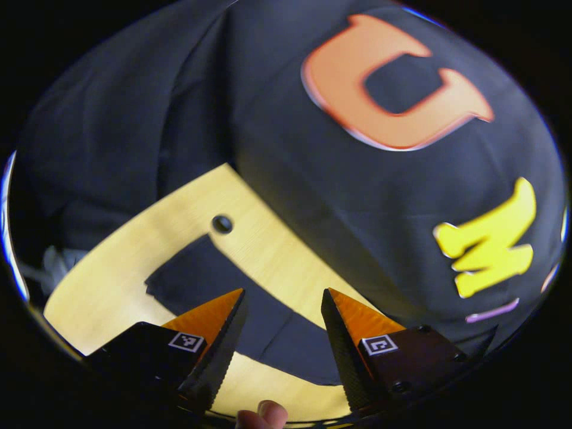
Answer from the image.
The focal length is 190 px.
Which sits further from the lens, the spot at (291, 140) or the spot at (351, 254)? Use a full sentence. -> Comparing how far the spot at (351, 254) and the spot at (291, 140) are from the camera, the farther is the spot at (351, 254).
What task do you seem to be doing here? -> Handling letter-shaped pieces, it seems.
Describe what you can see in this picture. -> A fisheye view shows my two gripper fingers with orange parts over a dark cloth, with a light wooden piece that has a hole in it, an orange letter-like shape, a yellow letter-like shape and a bit of something purple.
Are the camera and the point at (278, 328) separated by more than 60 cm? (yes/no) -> No.
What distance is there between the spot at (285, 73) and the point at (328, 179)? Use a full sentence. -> Between the spot at (285, 73) and the point at (328, 179), the distance is 26 cm.
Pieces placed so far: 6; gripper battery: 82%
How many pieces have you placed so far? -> I have placed 6 pieces so far.
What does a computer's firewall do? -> Filters network traffic to block unwanted connections
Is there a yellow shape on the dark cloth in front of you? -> Yes, there is a yellow letter-like shape on the cloth.
